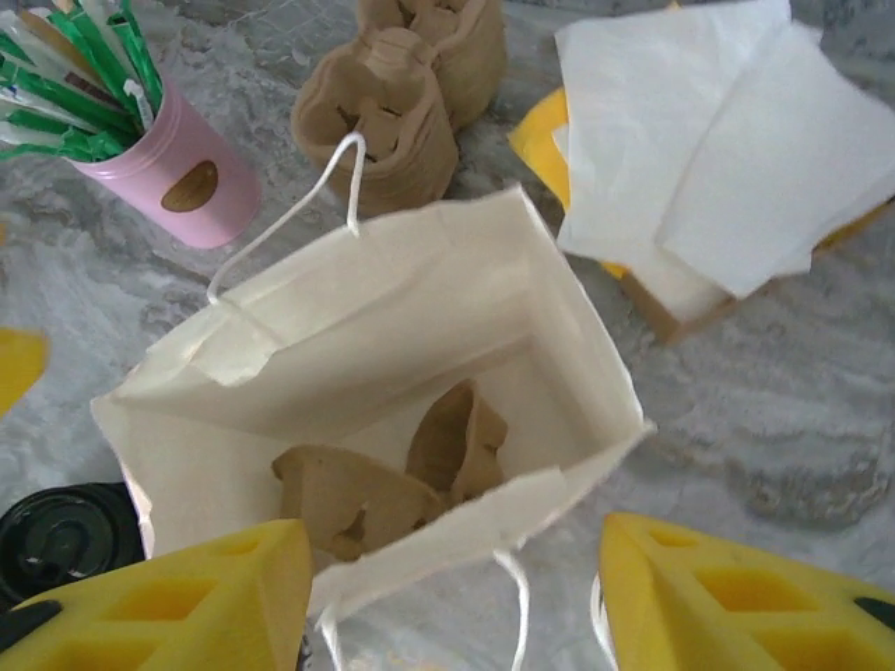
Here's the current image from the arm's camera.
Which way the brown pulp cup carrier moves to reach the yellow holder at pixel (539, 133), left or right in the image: right.
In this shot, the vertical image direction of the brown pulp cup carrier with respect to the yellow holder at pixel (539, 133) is down.
